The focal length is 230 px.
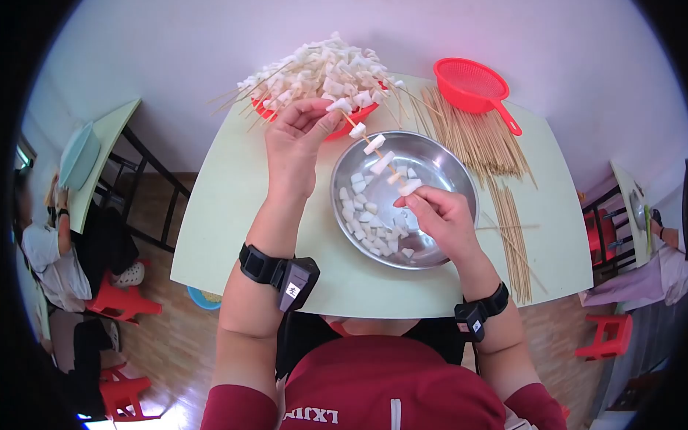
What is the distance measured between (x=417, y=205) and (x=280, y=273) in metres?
0.17

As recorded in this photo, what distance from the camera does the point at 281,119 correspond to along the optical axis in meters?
0.23

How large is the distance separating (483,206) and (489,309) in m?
0.21

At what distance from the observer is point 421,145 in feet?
1.11

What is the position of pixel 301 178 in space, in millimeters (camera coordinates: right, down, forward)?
(-44, -38, 231)

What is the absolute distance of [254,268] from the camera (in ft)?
0.78

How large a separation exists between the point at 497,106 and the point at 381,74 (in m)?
0.25

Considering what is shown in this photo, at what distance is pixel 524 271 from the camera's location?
0.33 m

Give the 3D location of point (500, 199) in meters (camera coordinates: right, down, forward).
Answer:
(0.319, -0.030, 0.384)

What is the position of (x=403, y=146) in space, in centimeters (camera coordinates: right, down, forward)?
(9.1, -10.6, 33.2)

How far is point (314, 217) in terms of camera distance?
37.4cm

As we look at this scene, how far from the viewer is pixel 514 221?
366 mm

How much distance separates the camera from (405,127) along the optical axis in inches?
18.05

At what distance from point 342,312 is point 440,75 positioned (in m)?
0.51

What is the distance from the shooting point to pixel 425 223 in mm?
245

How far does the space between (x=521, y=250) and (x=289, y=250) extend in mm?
424

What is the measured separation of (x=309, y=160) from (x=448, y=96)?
397 millimetres

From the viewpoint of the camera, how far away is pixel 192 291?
818mm
